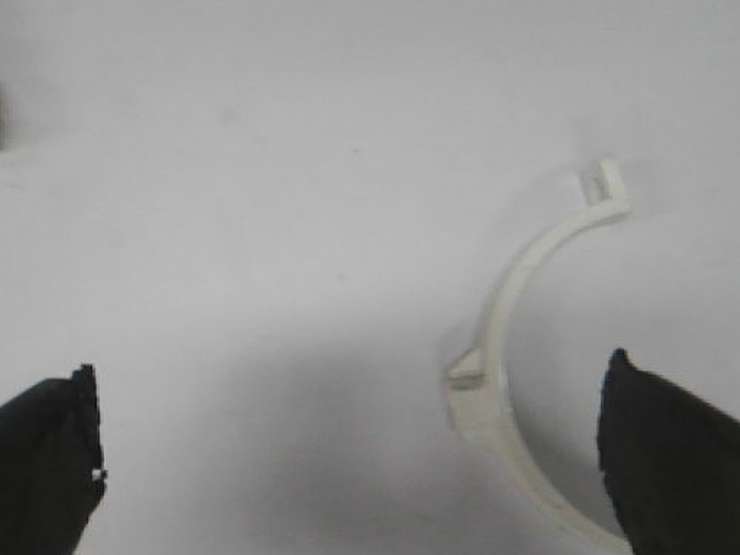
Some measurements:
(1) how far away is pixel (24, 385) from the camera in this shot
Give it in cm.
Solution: 24.0
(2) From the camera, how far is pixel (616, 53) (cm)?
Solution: 27.4
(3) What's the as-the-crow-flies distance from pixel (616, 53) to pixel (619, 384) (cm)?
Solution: 21.1
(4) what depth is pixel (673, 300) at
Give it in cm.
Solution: 26.2
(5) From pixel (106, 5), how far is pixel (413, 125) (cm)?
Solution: 12.1
